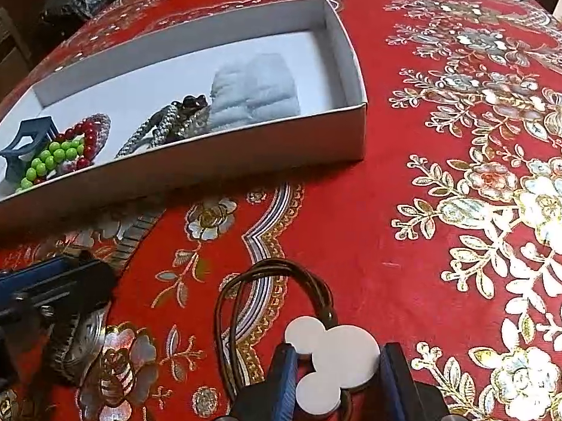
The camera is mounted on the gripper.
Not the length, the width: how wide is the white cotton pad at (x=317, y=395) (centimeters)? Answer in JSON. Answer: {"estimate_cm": 1.5}
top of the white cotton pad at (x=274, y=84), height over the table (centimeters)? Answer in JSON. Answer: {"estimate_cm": 3.9}
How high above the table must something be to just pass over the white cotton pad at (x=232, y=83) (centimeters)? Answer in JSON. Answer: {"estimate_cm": 3.9}
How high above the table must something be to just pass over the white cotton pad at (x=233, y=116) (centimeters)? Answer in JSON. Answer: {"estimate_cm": 3.5}
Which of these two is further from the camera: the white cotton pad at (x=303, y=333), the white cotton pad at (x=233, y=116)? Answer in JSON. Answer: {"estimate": "white cotton pad at (x=233, y=116)"}
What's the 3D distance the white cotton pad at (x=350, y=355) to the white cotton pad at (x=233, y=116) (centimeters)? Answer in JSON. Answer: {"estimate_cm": 12.4}
